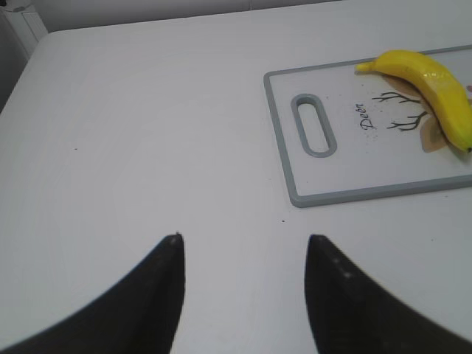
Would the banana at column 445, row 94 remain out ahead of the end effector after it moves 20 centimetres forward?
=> yes
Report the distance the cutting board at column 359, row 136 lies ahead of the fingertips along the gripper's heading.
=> 31.9 centimetres
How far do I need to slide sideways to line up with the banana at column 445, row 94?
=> 23.6 centimetres right
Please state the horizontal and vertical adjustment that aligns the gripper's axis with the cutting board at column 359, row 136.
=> 14.1 centimetres right / 4.6 centimetres down
